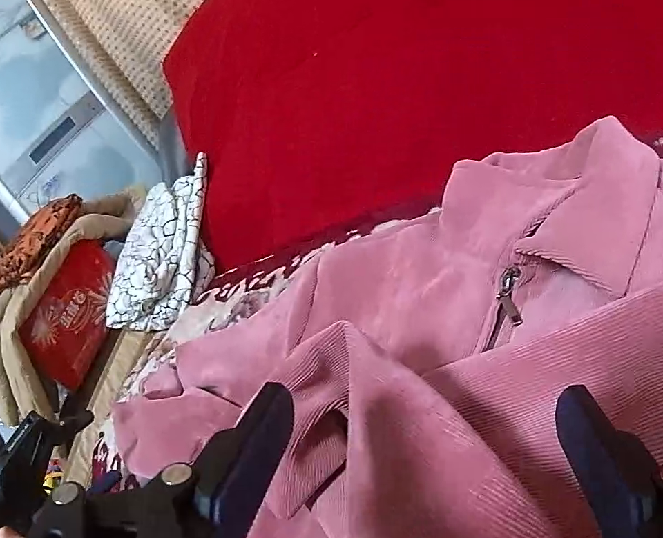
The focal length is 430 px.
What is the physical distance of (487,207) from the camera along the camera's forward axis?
0.27m

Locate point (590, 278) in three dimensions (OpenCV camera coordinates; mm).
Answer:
(108, 4, 155)

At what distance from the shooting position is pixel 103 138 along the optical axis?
1.17m

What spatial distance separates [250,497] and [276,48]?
0.63 meters

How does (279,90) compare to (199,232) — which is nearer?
(279,90)

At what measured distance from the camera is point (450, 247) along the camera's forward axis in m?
0.29

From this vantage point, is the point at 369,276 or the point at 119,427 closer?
the point at 369,276

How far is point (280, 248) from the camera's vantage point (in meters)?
0.63

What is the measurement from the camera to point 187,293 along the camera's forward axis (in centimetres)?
74.4

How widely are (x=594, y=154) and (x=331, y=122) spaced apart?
386 millimetres

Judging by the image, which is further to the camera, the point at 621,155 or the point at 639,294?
the point at 621,155

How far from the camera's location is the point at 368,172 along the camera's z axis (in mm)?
500

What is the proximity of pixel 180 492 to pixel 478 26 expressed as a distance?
442 mm

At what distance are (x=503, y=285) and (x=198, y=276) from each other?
25.84 inches

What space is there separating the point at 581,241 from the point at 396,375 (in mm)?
103

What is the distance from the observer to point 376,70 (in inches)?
18.18

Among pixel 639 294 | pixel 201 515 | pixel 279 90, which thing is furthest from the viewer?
pixel 279 90

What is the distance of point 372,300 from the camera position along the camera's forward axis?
0.32m

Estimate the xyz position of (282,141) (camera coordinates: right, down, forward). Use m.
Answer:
(-0.077, -0.187, 0.606)

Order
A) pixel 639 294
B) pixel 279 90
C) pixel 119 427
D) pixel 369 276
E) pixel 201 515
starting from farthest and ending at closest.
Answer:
pixel 279 90, pixel 119 427, pixel 369 276, pixel 639 294, pixel 201 515

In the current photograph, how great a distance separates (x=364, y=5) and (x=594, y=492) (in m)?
0.54

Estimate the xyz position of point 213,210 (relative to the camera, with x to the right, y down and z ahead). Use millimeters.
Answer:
(-226, -108, 779)

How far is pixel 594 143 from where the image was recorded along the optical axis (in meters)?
0.20
